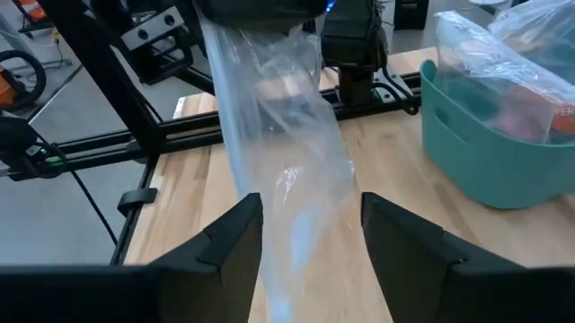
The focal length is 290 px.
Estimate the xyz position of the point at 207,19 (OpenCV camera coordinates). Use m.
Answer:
(-0.038, -0.068, 0.139)

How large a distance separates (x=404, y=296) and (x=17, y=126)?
0.64 m

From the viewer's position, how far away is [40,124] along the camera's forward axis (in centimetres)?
226.0

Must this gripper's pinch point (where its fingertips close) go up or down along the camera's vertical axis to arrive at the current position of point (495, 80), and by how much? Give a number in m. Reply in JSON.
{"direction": "up", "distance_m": 0.090}

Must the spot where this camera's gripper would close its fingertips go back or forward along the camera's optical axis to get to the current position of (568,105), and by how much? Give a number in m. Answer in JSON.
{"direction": "forward", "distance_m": 0.104}

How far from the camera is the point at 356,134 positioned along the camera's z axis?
1.520ft

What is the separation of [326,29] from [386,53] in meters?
0.10

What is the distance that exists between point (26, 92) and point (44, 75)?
0.21 m

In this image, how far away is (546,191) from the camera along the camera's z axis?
0.978ft

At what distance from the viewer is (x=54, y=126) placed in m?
2.20

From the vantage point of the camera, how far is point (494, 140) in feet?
0.86

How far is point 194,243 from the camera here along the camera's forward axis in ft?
0.22

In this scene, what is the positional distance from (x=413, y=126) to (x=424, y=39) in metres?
2.16

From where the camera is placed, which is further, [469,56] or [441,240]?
[469,56]

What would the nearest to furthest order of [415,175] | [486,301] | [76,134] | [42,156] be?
[486,301] → [415,175] → [42,156] → [76,134]

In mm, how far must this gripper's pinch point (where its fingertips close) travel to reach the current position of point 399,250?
38

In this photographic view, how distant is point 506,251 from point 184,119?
515mm

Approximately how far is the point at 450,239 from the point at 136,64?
0.631 ft

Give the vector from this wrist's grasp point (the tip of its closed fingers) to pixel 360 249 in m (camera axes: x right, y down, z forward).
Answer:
(0.073, 0.082, 0.217)

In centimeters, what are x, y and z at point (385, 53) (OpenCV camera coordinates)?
(14.5, -15.6, 42.1)

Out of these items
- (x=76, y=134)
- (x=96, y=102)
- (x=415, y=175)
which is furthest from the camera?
(x=96, y=102)

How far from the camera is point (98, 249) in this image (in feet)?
4.29

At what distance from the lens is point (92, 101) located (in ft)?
7.80

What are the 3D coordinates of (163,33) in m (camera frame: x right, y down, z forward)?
(-0.072, -0.075, 0.170)

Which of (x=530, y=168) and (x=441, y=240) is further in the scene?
(x=530, y=168)

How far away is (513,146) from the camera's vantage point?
251mm

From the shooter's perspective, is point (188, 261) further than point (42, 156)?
No
